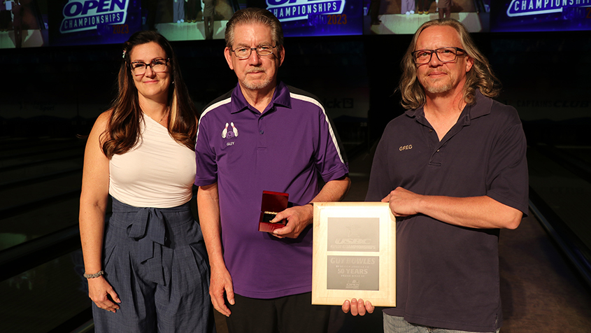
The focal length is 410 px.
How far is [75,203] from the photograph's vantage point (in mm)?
4375

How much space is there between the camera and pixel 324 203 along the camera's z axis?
3.59 feet

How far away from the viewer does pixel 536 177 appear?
5.73m

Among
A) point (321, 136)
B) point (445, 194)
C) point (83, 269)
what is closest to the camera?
point (445, 194)

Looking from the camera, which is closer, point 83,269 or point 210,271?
point 210,271

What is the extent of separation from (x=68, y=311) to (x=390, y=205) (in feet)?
6.77

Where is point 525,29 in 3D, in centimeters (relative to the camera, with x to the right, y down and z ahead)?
(333, -198, 589)

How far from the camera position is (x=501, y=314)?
3.54 ft

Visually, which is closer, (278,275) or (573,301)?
(278,275)

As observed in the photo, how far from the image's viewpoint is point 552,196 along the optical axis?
468 centimetres

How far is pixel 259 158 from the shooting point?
1203 millimetres

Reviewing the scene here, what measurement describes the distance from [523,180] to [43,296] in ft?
8.63

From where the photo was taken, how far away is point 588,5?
553 centimetres

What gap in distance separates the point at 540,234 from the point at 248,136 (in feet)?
10.8

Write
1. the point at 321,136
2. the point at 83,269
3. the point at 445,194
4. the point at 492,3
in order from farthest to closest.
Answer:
the point at 492,3
the point at 83,269
the point at 321,136
the point at 445,194

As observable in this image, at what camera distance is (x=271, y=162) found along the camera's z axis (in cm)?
120

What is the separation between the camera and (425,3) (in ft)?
19.4

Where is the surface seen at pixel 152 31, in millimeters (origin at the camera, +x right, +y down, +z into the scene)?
(-480, -453, 1371)

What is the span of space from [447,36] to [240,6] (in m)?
6.34

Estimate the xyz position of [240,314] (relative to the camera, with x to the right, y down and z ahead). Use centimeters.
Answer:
(-17, 45, 124)

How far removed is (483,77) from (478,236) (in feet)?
1.44

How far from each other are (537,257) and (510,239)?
0.35 m

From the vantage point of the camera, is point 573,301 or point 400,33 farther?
point 400,33
